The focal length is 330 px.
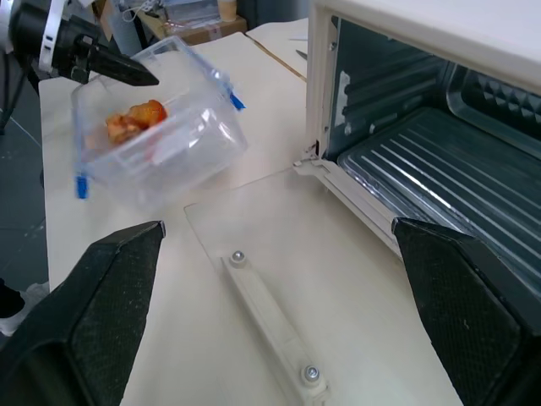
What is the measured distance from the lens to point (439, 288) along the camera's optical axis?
77 mm

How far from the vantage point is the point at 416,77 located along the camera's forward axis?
333 millimetres

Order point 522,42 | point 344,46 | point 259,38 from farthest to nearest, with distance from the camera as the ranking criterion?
point 259,38 > point 344,46 > point 522,42

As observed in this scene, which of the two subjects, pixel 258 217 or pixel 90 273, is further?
pixel 258 217

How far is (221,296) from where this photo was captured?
10.81 inches

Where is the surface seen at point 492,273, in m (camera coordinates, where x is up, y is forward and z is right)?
(-0.014, 0.065, 0.044)

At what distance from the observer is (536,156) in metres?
0.314

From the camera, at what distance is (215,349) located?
0.804 feet

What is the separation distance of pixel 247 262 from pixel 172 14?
3.306ft

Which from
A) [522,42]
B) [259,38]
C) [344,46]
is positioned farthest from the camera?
[259,38]

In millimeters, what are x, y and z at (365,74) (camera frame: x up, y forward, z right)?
(113, 294, 88)

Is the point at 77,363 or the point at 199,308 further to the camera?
the point at 199,308

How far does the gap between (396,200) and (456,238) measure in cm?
22.7

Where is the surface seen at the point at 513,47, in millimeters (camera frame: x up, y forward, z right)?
(75, 161, 121)

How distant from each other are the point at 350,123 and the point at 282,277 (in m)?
0.160

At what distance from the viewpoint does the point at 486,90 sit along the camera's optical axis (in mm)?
340

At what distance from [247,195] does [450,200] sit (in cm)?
19.1

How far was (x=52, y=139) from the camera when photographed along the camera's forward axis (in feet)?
1.467

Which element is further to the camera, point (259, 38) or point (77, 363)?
point (259, 38)

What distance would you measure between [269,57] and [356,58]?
0.340 metres

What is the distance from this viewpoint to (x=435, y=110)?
14.53 inches

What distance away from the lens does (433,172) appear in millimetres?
307

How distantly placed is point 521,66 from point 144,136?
0.249 m
